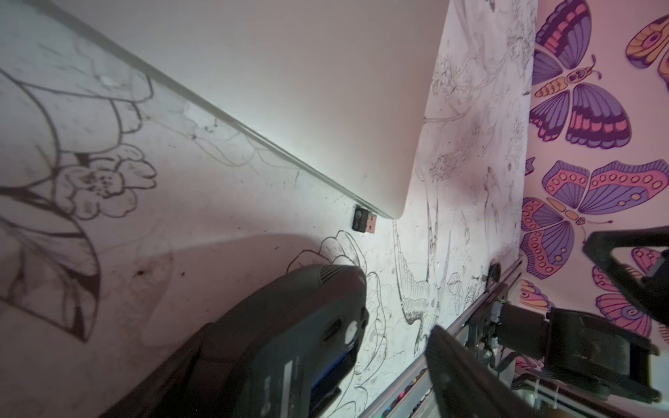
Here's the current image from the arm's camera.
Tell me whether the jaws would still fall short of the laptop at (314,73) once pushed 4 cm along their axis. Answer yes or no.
Yes
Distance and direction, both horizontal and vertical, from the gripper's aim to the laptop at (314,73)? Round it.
Left: 0 cm, up: 9 cm
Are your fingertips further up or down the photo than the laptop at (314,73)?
Down
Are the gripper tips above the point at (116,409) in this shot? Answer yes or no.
Yes
